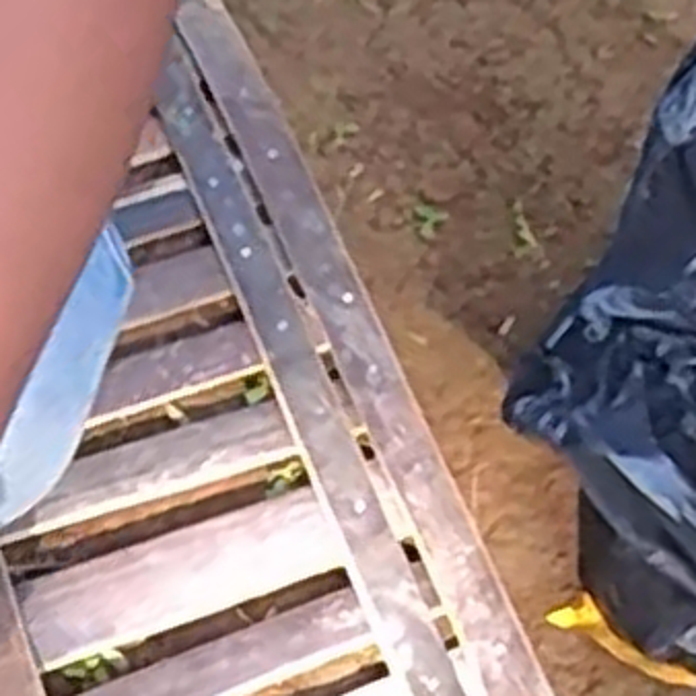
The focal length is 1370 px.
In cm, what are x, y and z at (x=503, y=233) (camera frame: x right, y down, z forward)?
(7.3, -5.4, 64.8)

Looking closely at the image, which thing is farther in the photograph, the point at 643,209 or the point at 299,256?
the point at 299,256

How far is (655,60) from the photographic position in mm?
699

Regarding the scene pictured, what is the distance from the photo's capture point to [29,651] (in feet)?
1.694

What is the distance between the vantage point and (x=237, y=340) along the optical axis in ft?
1.962

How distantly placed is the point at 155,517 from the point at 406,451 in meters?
0.110

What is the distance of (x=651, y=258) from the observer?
52.6 centimetres

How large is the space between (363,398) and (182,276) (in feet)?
0.347

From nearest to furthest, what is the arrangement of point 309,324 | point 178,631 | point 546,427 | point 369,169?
point 546,427 → point 178,631 → point 309,324 → point 369,169

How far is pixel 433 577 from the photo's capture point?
0.538 m

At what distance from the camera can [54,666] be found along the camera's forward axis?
0.522m

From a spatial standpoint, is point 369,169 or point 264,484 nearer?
point 264,484

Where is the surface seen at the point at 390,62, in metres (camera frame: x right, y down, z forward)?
(0.021, -0.144, 0.701)

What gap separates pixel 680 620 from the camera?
19.85 inches

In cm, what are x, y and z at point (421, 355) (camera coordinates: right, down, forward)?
(3.3, 0.3, 60.9)

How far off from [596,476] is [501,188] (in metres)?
0.235

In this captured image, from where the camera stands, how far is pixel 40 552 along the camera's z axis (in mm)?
564

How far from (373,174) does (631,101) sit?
135 mm

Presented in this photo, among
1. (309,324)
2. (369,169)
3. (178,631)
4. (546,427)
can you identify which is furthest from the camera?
(369,169)

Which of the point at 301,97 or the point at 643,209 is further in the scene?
the point at 301,97

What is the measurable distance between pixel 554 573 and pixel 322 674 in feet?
0.347

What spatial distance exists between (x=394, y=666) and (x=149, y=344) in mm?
189

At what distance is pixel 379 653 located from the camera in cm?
53.5
